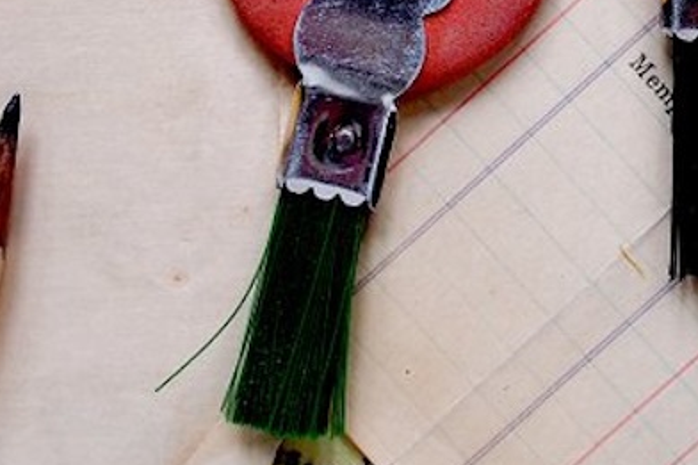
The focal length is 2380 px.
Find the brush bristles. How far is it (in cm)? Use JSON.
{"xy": [300, 321], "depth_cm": 28.2}
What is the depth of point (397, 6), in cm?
27.9
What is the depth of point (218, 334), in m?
0.286
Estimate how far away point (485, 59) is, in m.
0.282
